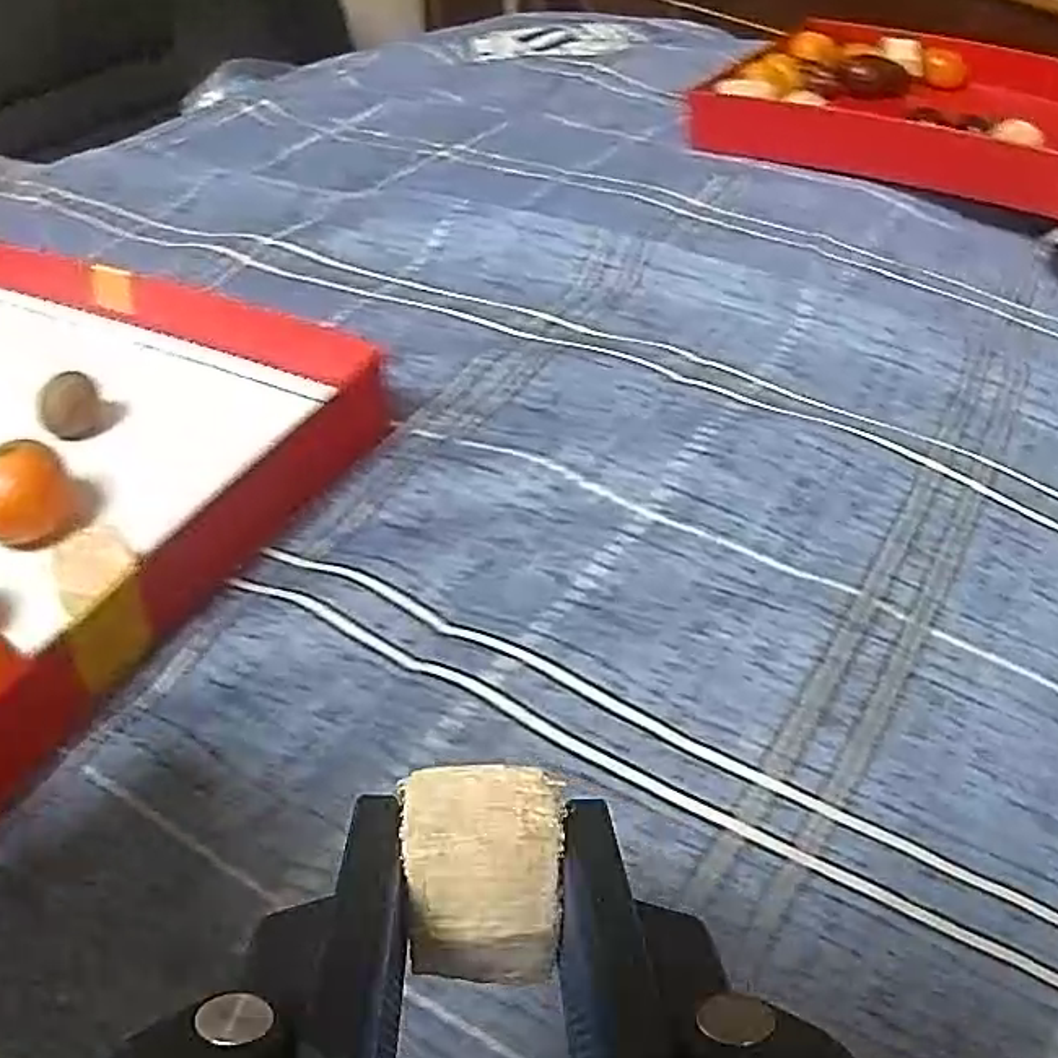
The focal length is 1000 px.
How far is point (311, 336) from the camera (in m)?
0.320
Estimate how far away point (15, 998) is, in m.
0.184
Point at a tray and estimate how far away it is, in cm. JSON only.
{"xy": [228, 347], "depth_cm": 34.4}
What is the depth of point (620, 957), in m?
0.084
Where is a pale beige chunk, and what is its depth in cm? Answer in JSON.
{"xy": [484, 871], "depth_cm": 10.5}
